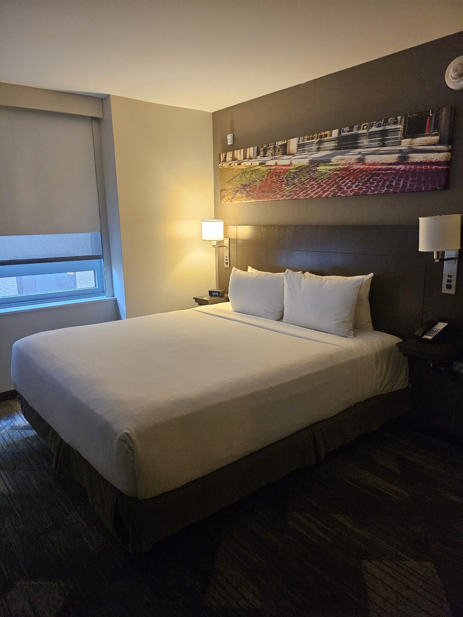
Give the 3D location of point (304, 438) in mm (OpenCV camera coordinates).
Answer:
(400, 711, 2275)

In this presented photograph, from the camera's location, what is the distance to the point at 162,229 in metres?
4.18

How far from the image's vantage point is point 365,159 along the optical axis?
9.99ft

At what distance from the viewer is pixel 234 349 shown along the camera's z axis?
102 inches

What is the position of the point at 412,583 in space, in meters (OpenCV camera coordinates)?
(0.73, 1.12, 1.69)

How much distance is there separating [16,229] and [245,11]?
98.8 inches

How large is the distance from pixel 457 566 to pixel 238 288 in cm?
244

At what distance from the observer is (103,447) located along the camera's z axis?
178 centimetres

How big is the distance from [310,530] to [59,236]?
3214 millimetres

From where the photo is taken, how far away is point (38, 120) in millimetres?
3535

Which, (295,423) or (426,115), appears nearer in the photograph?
(295,423)

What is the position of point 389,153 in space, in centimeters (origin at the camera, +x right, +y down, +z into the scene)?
(109, -107, 289)

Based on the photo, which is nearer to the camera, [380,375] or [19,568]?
[19,568]

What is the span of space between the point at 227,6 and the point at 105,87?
165 centimetres

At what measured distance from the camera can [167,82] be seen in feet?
10.9

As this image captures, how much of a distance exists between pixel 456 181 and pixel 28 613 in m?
3.09

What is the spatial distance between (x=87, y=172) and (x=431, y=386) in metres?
3.41

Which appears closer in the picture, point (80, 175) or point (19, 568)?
point (19, 568)

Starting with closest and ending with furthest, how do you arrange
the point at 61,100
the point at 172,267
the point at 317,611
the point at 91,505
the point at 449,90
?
the point at 317,611, the point at 91,505, the point at 449,90, the point at 61,100, the point at 172,267

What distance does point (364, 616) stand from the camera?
1.55 m

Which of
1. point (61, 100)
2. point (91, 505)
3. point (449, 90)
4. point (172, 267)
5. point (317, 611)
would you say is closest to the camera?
point (317, 611)

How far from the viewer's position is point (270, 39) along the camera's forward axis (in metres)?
2.51

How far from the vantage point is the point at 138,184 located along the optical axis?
12.9 ft
